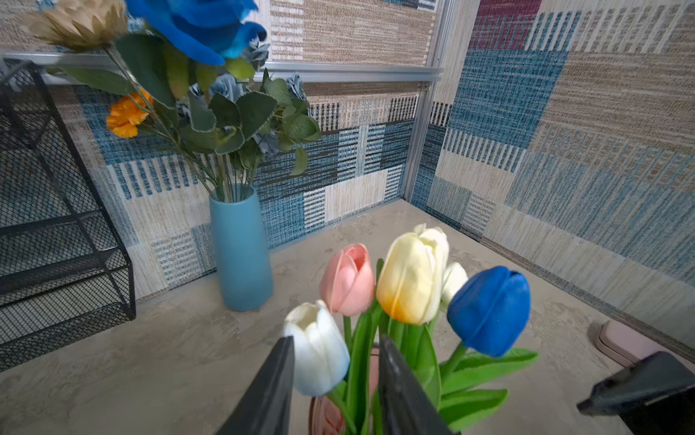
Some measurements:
Report the depth value at the surface at <55, 62>.
279 millimeters
dist the surface at <426, 164> to the white bloom at <317, 350>?
811 millimeters
Estimate the distance between the camera and the white bloom at <317, 350>.
118 millimeters
Depth comparison between the surface at <351, 162> and the surface at <426, 164>: which is farther?
the surface at <426, 164>
distance from camera to the surface at <551, 208>?
582 millimeters
